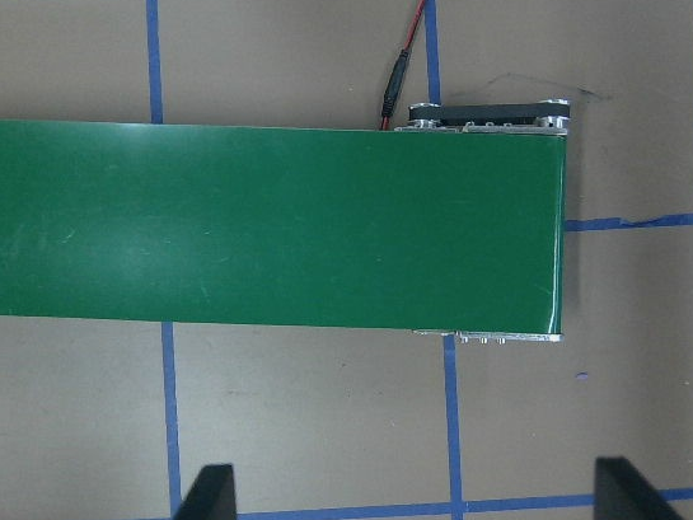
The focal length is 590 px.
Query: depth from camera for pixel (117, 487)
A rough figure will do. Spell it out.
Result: Fifty-three centimetres.
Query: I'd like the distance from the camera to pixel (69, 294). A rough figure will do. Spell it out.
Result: Forty-six centimetres.
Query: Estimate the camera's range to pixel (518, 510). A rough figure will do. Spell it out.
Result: Fifty-one centimetres.
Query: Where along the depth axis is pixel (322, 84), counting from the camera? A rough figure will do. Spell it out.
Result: Fifty-one centimetres.
